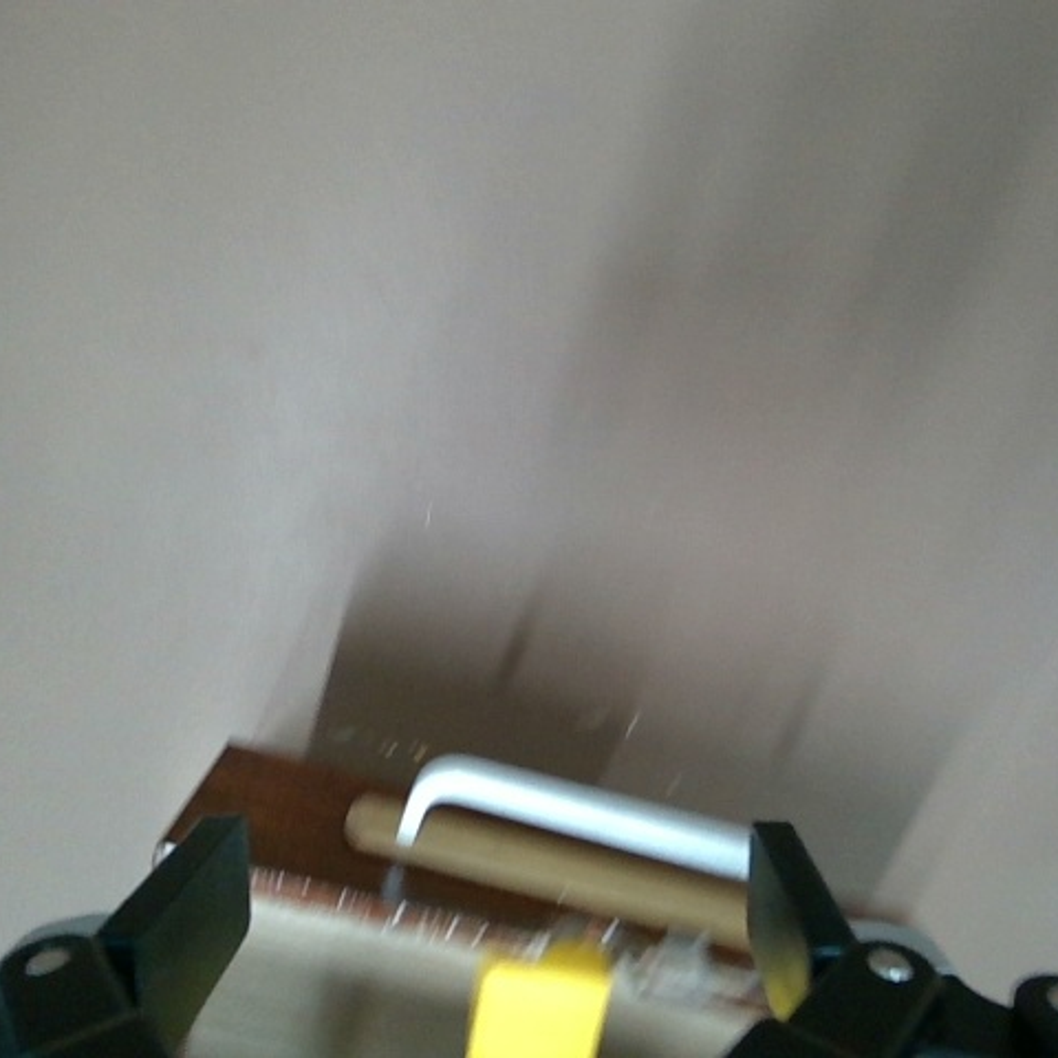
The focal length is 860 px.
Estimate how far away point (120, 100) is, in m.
0.391
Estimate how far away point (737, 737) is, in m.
0.496
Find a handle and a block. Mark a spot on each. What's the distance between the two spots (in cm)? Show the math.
Handle: at (580, 812), depth ≈ 32.7 cm
Block: at (541, 1010), depth ≈ 32.8 cm
Offset in the image plane ≈ 8.0 cm
Depth offset = 32.8 - 32.7 = 0.1 cm
Distance = √(offset in the image plane² + depth offset²) = √(8.0² + 0.1²) = 8.0 cm
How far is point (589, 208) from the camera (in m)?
0.409
